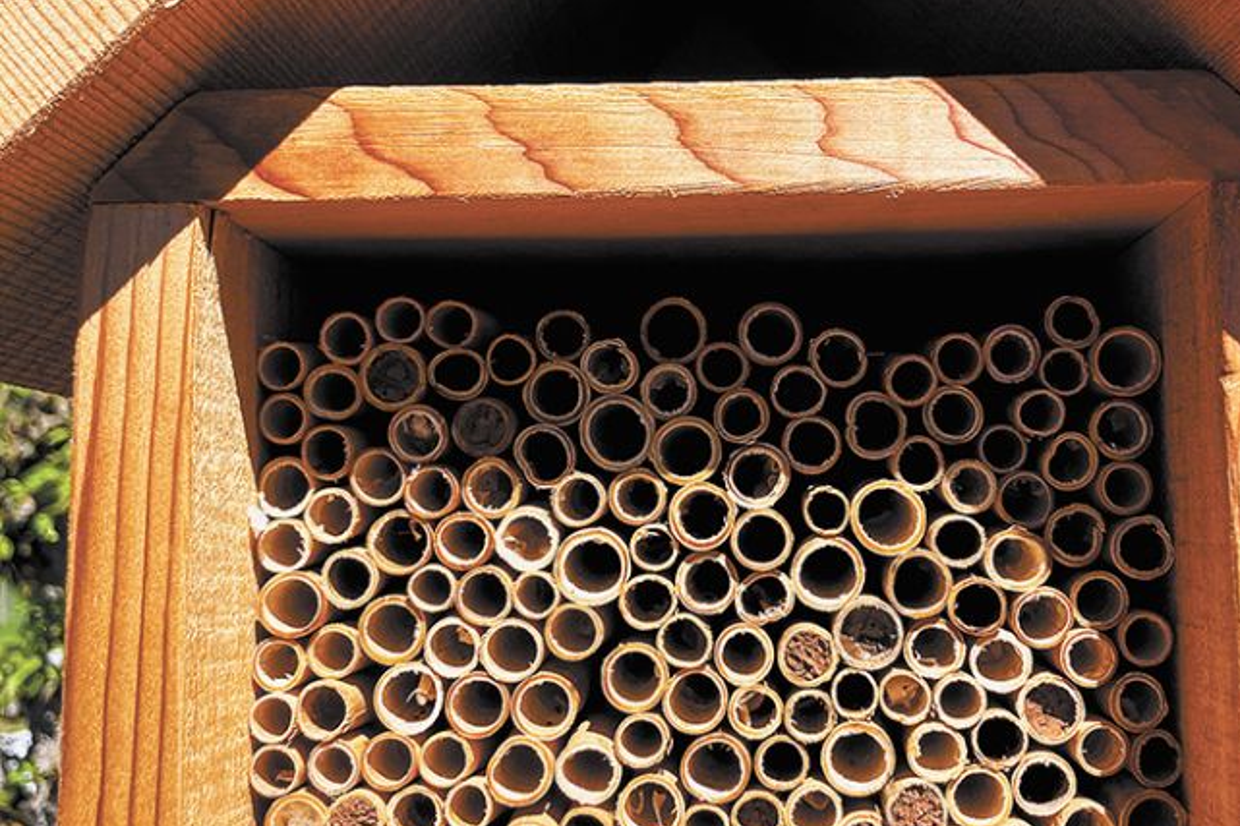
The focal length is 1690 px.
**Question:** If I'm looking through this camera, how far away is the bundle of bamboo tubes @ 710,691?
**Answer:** Its depth is about 291 millimeters.

